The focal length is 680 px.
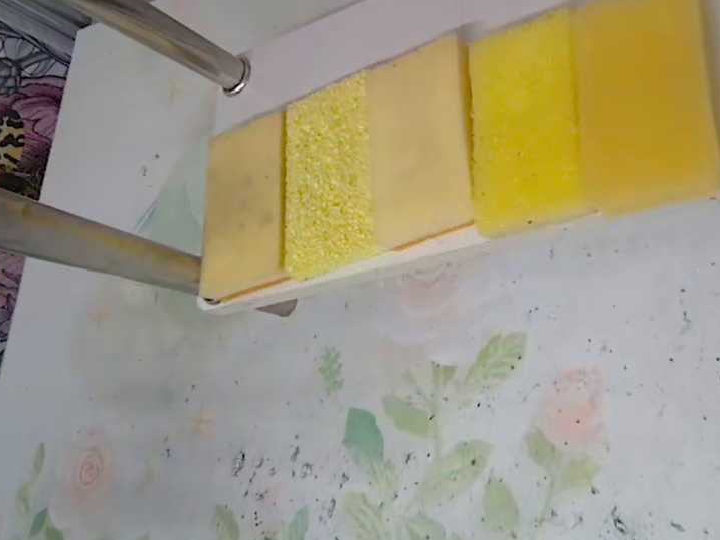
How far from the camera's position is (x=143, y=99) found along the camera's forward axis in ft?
2.600

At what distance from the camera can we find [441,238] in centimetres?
41.2

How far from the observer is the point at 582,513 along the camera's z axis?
1.258 feet

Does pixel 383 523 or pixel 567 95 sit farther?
pixel 383 523

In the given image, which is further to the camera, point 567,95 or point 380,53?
point 380,53

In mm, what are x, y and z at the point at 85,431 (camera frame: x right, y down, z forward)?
(-230, 134, 711)

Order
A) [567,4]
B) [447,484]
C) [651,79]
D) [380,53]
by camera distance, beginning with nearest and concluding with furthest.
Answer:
[651,79]
[567,4]
[447,484]
[380,53]

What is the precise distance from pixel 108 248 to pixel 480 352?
0.236 meters

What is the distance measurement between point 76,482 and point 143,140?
1.010 ft

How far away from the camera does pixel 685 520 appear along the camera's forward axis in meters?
0.343

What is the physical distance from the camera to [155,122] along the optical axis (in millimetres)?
769

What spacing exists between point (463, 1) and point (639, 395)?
0.267 m

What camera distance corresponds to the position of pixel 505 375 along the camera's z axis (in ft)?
1.437

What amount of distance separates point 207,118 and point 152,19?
189 millimetres

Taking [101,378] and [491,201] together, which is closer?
[491,201]

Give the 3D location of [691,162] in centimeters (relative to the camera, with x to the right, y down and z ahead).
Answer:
(15.8, -4.8, 29.4)

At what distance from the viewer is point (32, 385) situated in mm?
784

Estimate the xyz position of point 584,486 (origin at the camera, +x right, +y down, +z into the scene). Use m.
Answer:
(0.134, 0.121, 0.386)

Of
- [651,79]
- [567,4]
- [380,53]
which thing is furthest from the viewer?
[380,53]

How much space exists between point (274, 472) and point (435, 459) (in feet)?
0.472

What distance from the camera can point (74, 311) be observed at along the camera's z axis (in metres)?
0.772

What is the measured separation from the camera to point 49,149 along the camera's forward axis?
93.8 cm

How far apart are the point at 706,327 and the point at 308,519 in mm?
310
